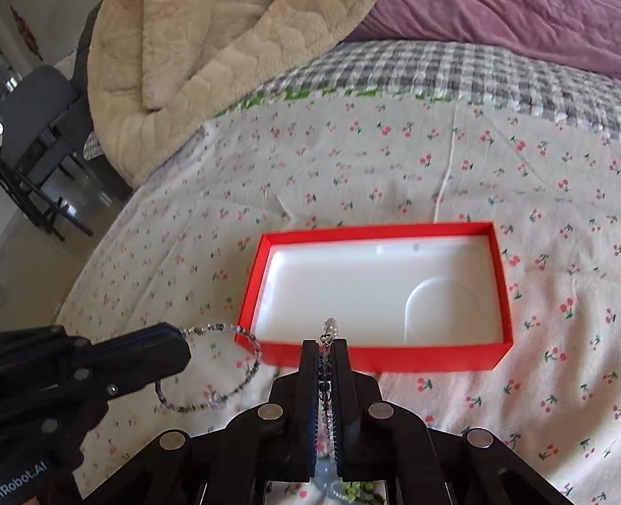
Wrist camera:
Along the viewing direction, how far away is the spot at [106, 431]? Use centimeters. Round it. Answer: 25 cm.
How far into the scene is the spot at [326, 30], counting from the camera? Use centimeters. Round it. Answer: 47 cm.
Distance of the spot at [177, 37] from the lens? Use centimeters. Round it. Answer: 53 cm.
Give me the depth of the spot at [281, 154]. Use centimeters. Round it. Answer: 39 cm.
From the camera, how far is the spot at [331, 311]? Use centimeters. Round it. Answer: 22 cm.
